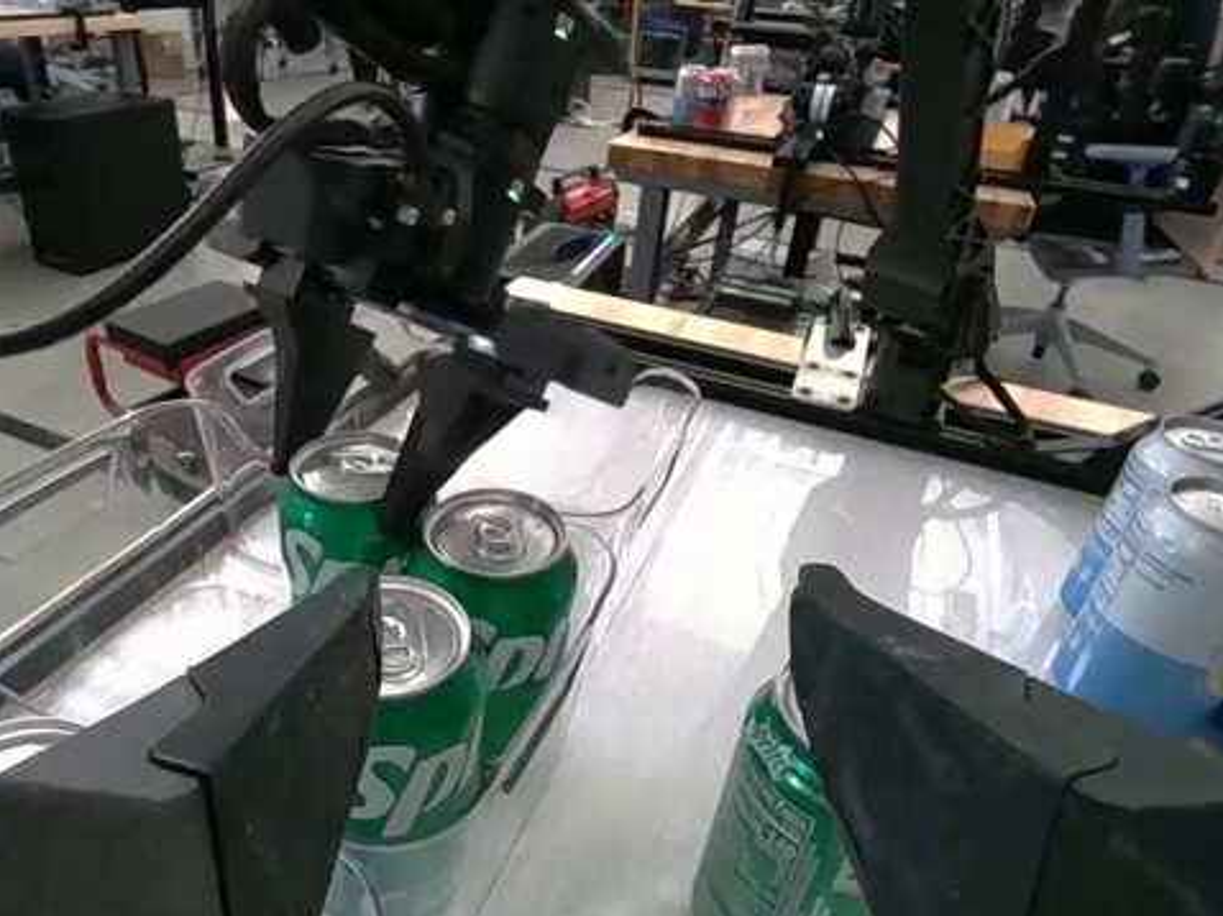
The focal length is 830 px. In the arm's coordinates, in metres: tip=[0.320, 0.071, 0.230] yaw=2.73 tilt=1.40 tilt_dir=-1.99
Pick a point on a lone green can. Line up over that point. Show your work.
Lone green can: pixel (779, 807)
Where the gripper would land: below the image
Gap right in the image ≈ 0.074 m
Gap up in the image ≈ 0.078 m
Image right, in the arm's axes = (cos(yaw), sin(yaw)) = (cos(2.73), sin(2.73)) = (-0.916, 0.400)
Image up, in the arm's axes = (-sin(yaw), cos(yaw)) = (-0.400, -0.916)
Move = gap right · image right + gap up · image up = 0.074 · (-0.916, 0.400) + 0.078 · (-0.400, -0.916) = (-0.099, -0.042) m
Target = tip + move = (0.320, 0.071) + (-0.099, -0.042) = (0.221, 0.029) m
Length of the move = √((-0.099)² + (-0.042)²) = 0.108 m
Lined up already (within 0.02 m)? 0.108 ≥ 0.02, so no
